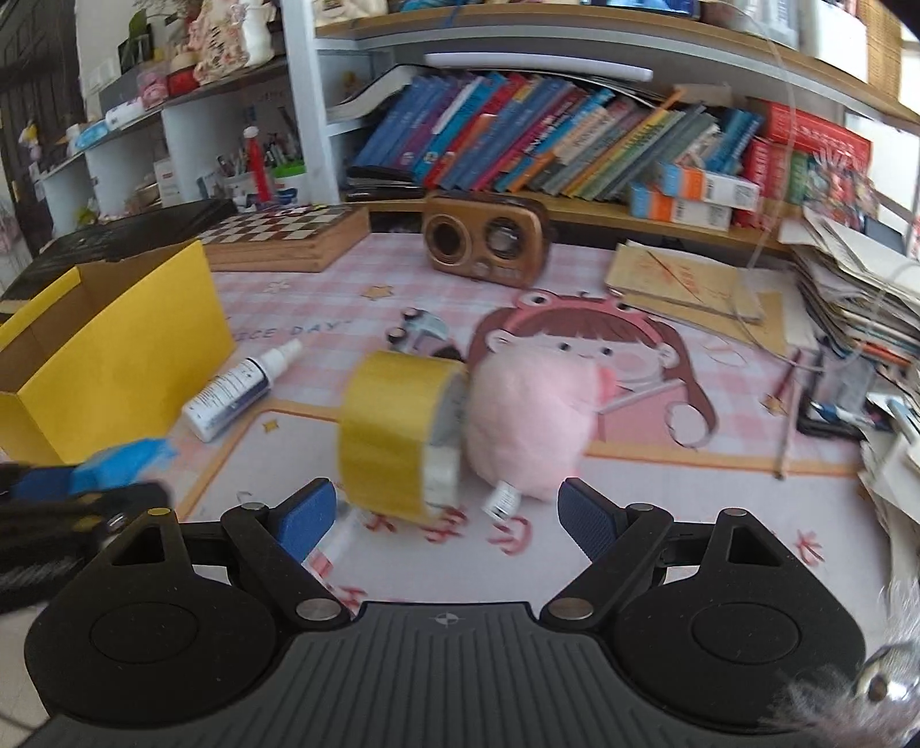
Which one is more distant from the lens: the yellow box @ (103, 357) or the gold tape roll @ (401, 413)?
The yellow box.

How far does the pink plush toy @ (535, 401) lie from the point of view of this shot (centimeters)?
About 20 centimeters.

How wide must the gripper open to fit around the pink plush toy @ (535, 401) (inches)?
About 3 inches.

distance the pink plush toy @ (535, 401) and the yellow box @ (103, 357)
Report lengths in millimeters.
About 284 millimeters.

